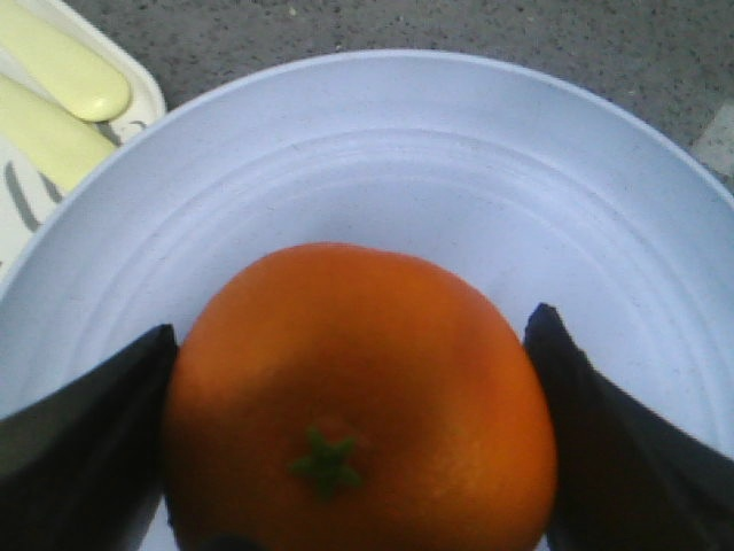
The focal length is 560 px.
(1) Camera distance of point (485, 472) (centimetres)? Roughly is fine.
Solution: 8
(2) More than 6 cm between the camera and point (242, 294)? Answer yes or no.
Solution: yes
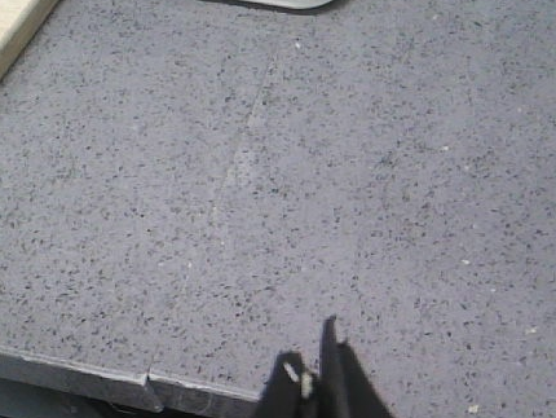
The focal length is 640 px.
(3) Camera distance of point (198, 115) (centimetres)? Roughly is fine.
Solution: 37
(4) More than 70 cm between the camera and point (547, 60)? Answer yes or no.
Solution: no
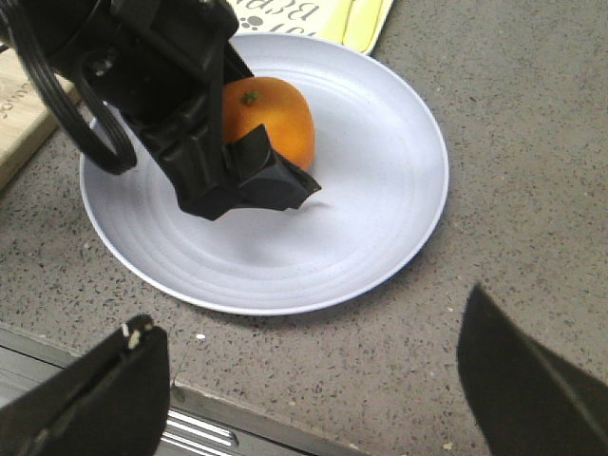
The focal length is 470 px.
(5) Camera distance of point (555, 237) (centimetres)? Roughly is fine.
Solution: 30
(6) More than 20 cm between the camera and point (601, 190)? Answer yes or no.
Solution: yes
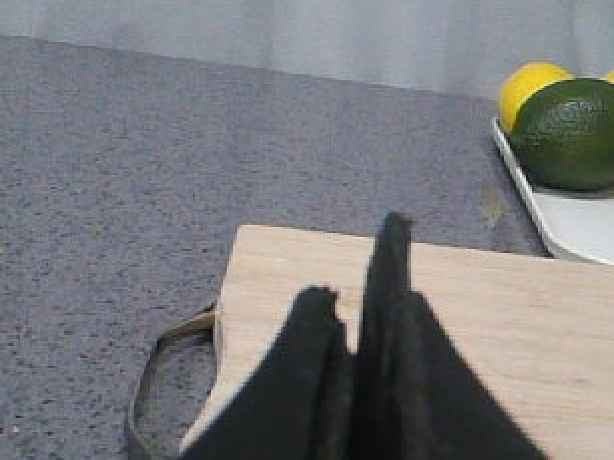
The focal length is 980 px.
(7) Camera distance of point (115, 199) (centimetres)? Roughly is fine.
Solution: 48
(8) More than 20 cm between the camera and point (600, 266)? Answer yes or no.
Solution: yes
